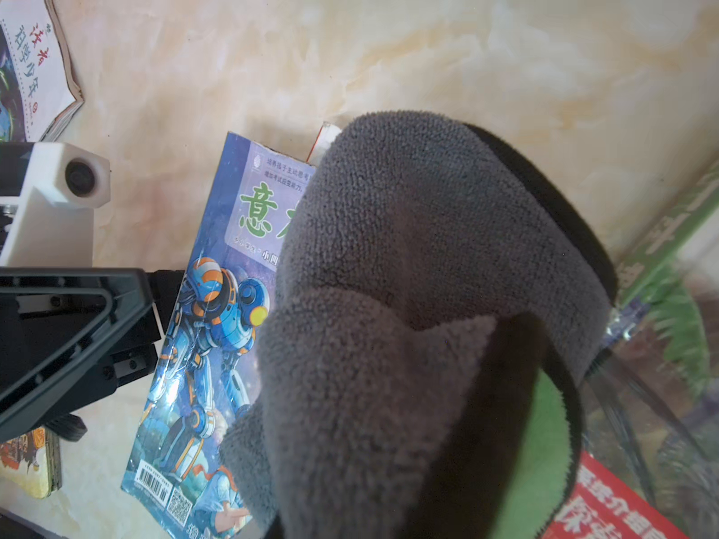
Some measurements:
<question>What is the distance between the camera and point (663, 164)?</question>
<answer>The camera is 140 mm from point (663, 164).</answer>
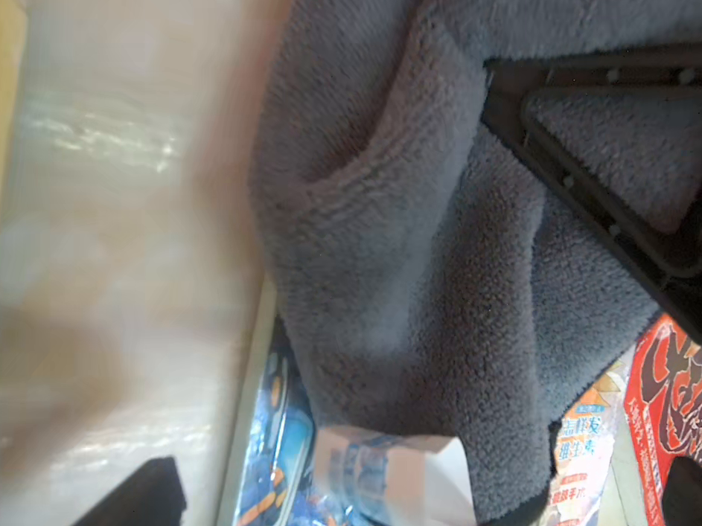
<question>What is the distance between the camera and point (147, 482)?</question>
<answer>The camera is 95 mm from point (147, 482).</answer>
